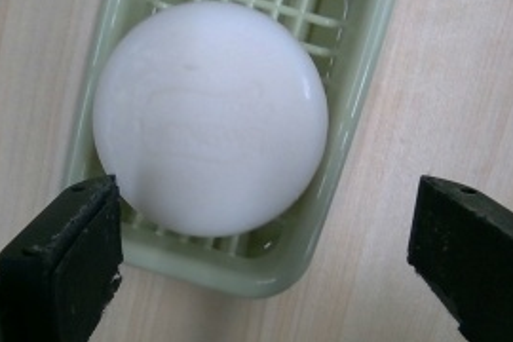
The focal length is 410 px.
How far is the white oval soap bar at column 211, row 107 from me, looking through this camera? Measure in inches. about 4.2 in
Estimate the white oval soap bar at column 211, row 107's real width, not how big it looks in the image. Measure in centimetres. about 6.3 cm
